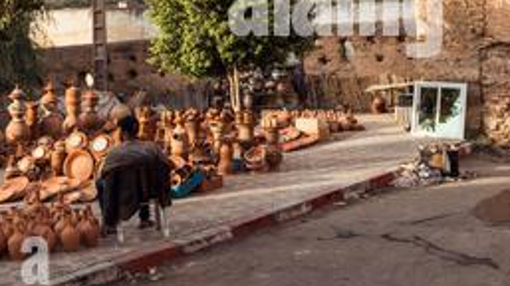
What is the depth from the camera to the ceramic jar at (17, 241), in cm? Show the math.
Edges: (19, 228), (12, 259)
True span across the view ≈ 28.9 cm
Span in the image = √((19 − 12)² + (259 − 228)²) = 32 px
Focal length ≈ 910 px
Distance = focal length × true span / span in the image = 910 × 28.9 / 32 = 821.8 cm
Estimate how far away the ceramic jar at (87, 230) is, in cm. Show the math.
Edges: (84, 210), (92, 246)
True span across the view ≈ 34.8 cm
Span in the image = √((92 − 84)² + (246 − 210)²) = 37 px
Distance = focal length × true span / span in the image = 910 × 34.8 / 37 = 855.9 cm
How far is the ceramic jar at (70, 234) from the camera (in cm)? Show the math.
Edges: (68, 217), (68, 251)
True span across the view ≈ 30.9 cm
Span in the image = 251 − 217 = 34 px
Distance = focal length × true span / span in the image = 910 × 30.9 / 34 = 827.0 cm
